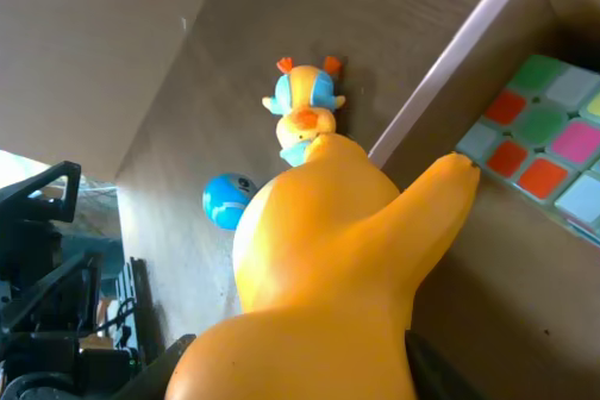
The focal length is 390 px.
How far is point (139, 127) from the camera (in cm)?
86.4
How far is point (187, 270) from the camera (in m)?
0.514
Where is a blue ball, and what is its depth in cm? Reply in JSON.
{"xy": [232, 189], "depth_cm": 39.2}
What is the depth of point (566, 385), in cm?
18.7
